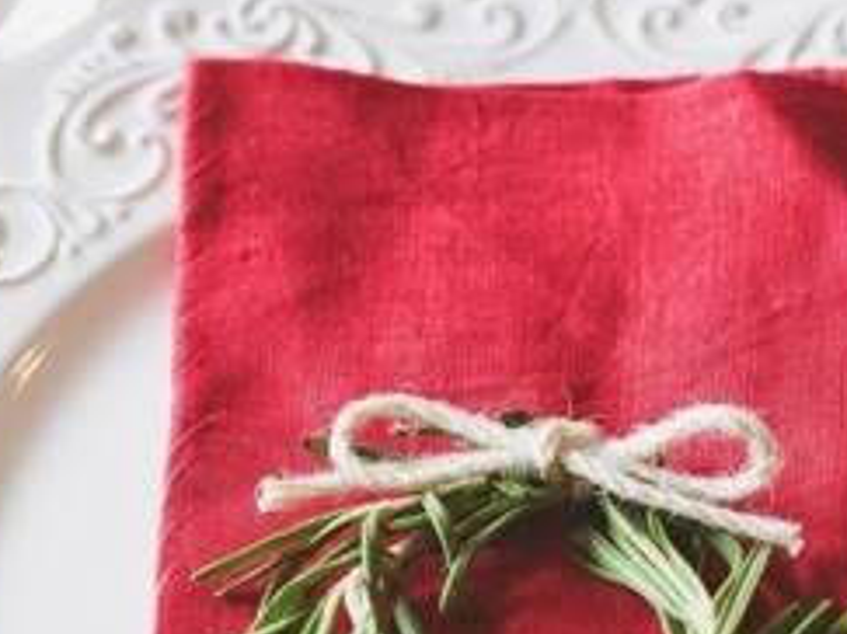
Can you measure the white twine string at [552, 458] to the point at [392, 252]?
5.9 cm
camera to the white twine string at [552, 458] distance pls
72.5 cm
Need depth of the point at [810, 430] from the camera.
74.4 cm
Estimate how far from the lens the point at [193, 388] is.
74.8 cm
